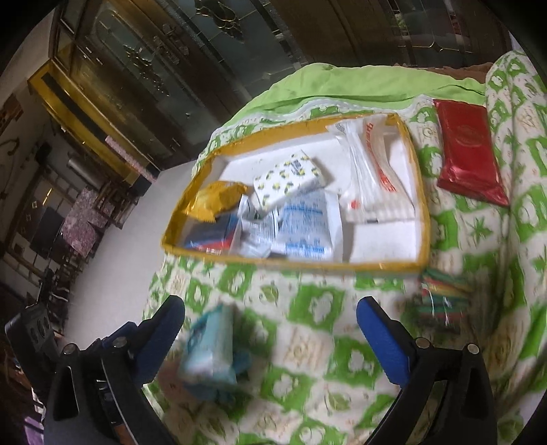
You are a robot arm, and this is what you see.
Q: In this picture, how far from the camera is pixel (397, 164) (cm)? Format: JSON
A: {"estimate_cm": 18.8}
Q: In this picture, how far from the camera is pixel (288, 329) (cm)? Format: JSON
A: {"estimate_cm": 17.0}
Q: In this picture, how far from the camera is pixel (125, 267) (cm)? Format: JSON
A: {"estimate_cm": 161.9}
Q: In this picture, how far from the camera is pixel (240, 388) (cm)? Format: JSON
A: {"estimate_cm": 15.8}
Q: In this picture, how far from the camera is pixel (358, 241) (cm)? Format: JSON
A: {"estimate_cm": 17.7}
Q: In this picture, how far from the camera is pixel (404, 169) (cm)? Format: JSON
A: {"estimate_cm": 18.2}
